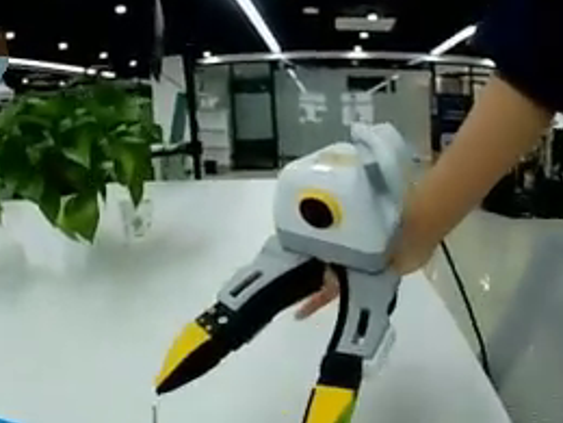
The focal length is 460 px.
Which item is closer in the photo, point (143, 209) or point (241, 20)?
point (143, 209)

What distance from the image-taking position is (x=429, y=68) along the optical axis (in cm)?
582.8

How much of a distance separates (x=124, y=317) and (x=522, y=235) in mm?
5047

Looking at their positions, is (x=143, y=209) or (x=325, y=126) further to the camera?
(x=325, y=126)

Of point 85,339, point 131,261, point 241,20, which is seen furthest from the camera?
point 241,20

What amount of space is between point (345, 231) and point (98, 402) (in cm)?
25.3

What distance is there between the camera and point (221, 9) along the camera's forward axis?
5.24 meters

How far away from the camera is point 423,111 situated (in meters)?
5.90

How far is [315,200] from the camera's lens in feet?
0.86

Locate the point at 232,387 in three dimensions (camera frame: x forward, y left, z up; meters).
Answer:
(0.384, 0.038, -0.154)

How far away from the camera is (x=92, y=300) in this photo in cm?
57.4

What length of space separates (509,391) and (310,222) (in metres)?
0.29

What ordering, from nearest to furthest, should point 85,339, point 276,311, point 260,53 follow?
point 276,311 → point 85,339 → point 260,53

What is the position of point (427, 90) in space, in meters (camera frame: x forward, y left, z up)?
(5.867, -2.040, 1.622)

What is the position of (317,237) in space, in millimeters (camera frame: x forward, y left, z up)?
(279, -22, -15)

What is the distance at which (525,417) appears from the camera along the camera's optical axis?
355mm

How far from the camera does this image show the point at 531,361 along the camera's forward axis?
386mm

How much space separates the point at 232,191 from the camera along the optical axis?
1.54 m

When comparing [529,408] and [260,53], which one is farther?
[260,53]

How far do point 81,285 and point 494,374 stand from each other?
0.57 m

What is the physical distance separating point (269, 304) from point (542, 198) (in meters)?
5.92

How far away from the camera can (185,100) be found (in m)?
2.06

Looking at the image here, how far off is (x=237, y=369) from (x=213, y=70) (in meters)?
5.77
